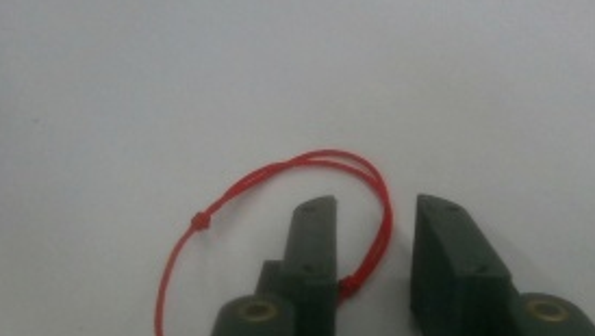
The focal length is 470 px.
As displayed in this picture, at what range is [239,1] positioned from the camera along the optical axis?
17.4cm

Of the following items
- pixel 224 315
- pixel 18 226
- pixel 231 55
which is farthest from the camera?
pixel 231 55

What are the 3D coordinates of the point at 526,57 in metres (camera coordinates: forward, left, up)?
(0.150, -0.074, 0.036)

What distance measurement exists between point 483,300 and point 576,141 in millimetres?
87

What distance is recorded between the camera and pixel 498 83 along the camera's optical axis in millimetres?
145

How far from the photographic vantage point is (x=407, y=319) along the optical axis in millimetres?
111

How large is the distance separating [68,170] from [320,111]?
2.97 inches

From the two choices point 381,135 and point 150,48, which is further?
point 150,48

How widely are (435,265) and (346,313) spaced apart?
0.131ft

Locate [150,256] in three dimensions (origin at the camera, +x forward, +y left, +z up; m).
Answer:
(0.125, 0.038, -0.023)

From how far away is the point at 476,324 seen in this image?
6.9 centimetres

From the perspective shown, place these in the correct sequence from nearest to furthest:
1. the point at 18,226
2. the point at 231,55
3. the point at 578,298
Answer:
the point at 578,298, the point at 18,226, the point at 231,55

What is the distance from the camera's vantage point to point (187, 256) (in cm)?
12.4

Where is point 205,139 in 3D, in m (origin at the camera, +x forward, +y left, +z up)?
(0.143, 0.027, 0.008)

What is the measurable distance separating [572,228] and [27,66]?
0.175 meters

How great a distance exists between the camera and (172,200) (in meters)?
0.134

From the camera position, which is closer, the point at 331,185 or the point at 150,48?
the point at 331,185

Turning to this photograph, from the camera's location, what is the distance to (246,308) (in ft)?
0.226

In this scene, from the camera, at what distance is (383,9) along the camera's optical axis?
0.543ft

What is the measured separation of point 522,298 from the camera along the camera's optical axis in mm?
68

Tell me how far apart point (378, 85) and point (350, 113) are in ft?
0.046

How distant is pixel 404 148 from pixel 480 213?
2.8 centimetres
